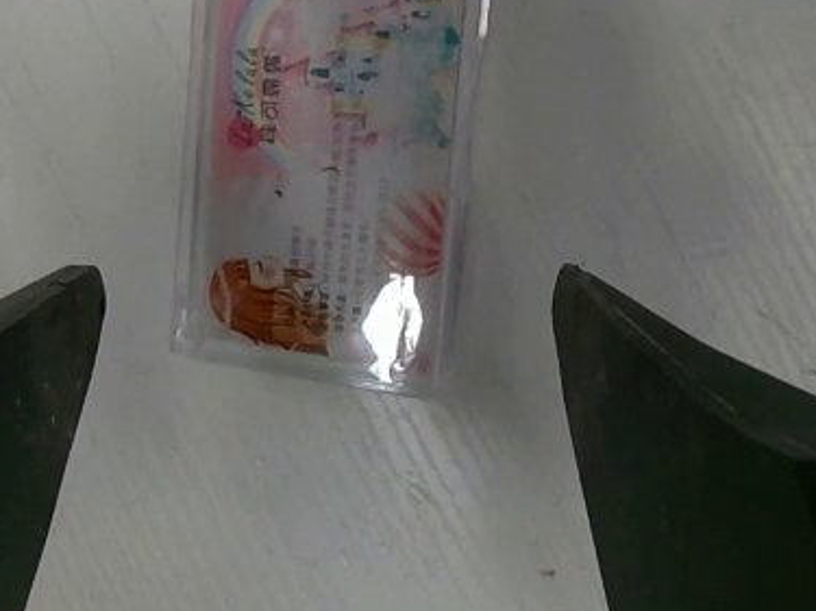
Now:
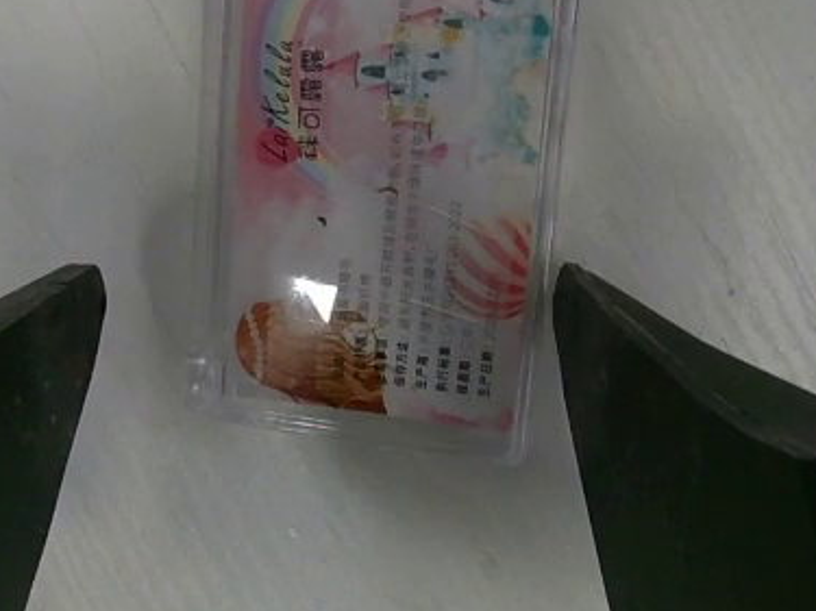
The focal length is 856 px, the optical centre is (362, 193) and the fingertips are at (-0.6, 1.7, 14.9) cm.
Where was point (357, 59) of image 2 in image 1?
[307, 63]
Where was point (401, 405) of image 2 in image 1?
[340, 348]
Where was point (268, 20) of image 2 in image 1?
[239, 31]
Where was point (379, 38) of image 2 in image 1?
[325, 45]
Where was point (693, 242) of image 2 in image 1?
[588, 217]
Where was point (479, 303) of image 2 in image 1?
[403, 263]
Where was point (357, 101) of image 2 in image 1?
[307, 96]
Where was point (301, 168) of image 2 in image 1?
[262, 151]
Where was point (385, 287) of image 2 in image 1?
[327, 249]
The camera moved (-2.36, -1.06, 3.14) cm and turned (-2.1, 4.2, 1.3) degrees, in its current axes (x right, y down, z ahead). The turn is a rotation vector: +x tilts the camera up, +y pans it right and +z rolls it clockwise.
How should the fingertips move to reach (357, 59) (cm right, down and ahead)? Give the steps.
Match in image 1: (307, 63)
Lens distortion: small
With the camera's turn undone = (307, 63) rotated by (2.1, -4.2, -1.3) degrees = (240, 32)
Shift in x = 240 - 357 = -117 px
Pixels from centre = 240 - 362 = -122 px
Depth = (focal length · move right - pixels from centre · move ahead) / shift = (856 · (-2.36) - (-122) · 3.14) / (-117) = (-2020.16 - (-383.08)) / (-117) = -1637.08 / (-117) = 14.0 cm
Right of the camera = (x - centre x) · depth / focal length = (357 - 362) · 14.0 / 856 = -0.1 cm
Down from the camera = (y - centre y) · depth / focal length = (59 - 193) · 14.0 / 856 = -2.2 cm
From the fingertips = (right, down, depth) - fingertips = (-0.1, -2.2, 14.0) - (-0.6, 1.7, 14.9) = (0.5, -3.9, -0.9) cm
Would the fingertips close on that exact spot? no
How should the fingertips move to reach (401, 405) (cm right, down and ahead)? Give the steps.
Match in image 1: (340, 348)
Lens distortion: small
With the camera's turn undone = (340, 348) rotated by (2.1, -4.2, -1.3) degrees = (280, 318)
Shift in x = 280 - 401 = -121 px
Pixels from centre = 280 - 362 = -82 px
Depth = (focal length · move right - pixels from centre · move ahead) / shift = (856 · (-2.36) - (-82) · 3.14) / (-121) = (-2020.16 - (-257.48)) / (-121) = -1762.68 / (-121) = 14.6 cm
Right of the camera = (x - centre x) · depth / focal length = (401 - 362) · 14.6 / 856 = 0.7 cm
Down from the camera = (y - centre y) · depth / focal length = (405 - 193) · 14.6 / 856 = 3.6 cm
From the fingertips = (right, down, depth) - fingertips = (0.7, 3.6, 14.6) - (-0.6, 1.7, 14.9) = (1.3, 1.9, -0.3) cm
Would the fingertips close on that exact spot? yes
